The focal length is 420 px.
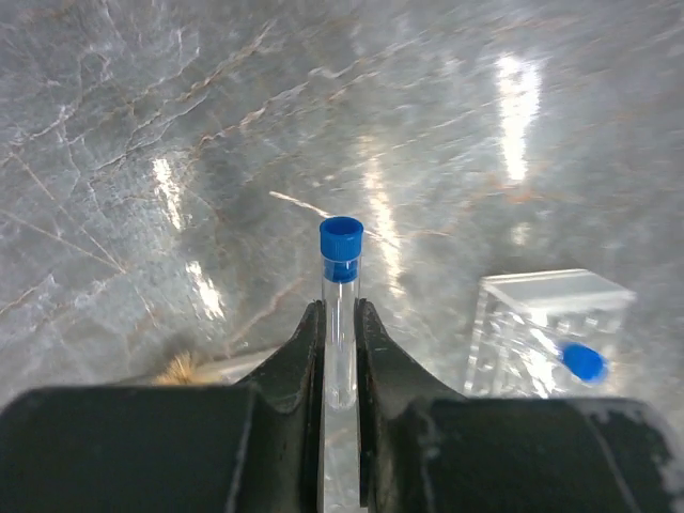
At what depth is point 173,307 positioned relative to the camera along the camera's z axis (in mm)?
197

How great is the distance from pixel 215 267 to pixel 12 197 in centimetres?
8.3

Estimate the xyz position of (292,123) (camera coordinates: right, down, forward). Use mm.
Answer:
(-25, -59, 184)

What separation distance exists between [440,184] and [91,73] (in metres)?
0.159

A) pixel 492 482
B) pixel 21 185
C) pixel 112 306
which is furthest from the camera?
pixel 112 306

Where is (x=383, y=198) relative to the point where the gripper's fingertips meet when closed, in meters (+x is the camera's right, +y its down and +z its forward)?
(0.019, -0.048, 0.059)

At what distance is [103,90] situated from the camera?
0.160 m

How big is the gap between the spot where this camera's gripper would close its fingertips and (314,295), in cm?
6.8

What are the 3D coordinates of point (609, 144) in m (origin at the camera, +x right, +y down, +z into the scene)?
(0.148, -0.064, 0.234)

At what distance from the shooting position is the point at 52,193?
0.550 feet

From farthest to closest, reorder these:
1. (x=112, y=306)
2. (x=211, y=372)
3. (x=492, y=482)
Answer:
(x=211, y=372) → (x=112, y=306) → (x=492, y=482)

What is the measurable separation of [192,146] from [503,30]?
15.3 centimetres

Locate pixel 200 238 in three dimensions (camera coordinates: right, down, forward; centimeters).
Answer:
(-6.7, -0.9, 19.0)

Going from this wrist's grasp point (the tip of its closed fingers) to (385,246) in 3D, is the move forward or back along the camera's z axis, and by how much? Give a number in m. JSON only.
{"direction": "forward", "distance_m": 0.068}

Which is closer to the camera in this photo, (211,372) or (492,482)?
(492,482)

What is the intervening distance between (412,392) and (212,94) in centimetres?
15.0

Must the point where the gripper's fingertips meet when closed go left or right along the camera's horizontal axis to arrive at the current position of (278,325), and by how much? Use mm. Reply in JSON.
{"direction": "left", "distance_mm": 34}

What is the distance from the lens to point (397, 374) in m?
0.084

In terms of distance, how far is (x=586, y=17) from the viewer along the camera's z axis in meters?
0.205

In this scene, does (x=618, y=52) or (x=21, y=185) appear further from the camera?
(x=618, y=52)

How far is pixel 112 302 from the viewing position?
0.619 feet

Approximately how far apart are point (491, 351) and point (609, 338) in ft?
0.324

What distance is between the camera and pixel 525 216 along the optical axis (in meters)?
0.235

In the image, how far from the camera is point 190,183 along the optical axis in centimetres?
18.1

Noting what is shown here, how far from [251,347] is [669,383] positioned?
0.329 meters

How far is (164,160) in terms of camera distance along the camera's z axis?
0.175 m
